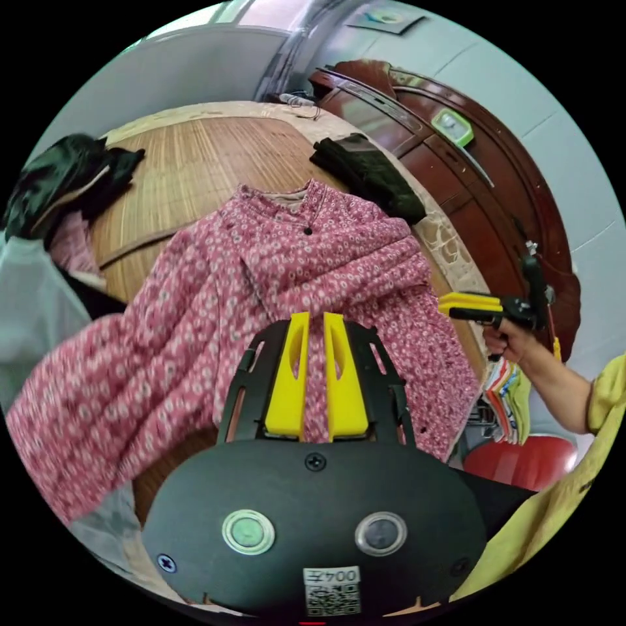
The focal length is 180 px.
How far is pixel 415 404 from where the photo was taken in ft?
1.002

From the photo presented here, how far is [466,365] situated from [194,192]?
2.658ft

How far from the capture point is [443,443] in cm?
31.6

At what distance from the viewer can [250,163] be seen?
1.155 ft

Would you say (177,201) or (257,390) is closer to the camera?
(257,390)

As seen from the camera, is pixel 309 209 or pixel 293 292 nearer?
pixel 293 292

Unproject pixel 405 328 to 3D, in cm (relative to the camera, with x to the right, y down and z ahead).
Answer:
(19.0, 2.0, 35.6)

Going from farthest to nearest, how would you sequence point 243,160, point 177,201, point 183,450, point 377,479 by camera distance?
point 243,160 > point 177,201 > point 183,450 > point 377,479

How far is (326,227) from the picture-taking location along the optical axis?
34.8 cm

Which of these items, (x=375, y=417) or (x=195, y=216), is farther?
(x=195, y=216)

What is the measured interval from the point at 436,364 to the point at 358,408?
415 mm

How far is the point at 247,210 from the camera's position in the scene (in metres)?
0.272

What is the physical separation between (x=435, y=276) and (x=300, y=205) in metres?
0.499

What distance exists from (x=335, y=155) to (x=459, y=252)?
1.915ft

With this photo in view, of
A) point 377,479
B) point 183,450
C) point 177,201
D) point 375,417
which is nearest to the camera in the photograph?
point 377,479

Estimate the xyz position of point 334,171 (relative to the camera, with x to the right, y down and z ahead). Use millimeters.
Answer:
(58, -442, 448)

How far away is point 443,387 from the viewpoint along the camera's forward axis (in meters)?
0.372

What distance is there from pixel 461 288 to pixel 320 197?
2.041 ft

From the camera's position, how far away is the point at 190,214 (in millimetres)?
261

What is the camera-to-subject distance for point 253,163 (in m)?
0.357

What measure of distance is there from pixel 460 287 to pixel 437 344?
1.232 ft

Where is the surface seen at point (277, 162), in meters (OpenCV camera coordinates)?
(-0.103, -0.433, 0.393)

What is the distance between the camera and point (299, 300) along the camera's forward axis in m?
0.220
